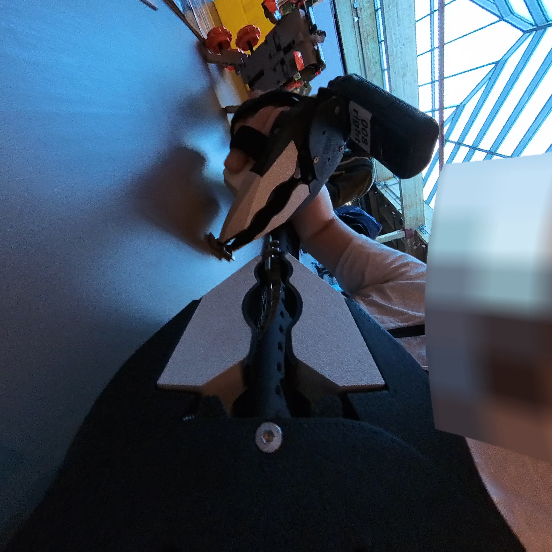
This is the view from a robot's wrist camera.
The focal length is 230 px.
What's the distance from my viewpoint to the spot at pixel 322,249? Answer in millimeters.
462 millimeters

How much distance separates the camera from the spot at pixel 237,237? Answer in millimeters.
216 millimeters

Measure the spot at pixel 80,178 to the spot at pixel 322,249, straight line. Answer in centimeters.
40.0 centimeters

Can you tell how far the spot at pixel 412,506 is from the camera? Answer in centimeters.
4.1 centimeters

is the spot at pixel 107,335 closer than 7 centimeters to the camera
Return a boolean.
false

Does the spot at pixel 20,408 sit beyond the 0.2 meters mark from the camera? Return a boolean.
false

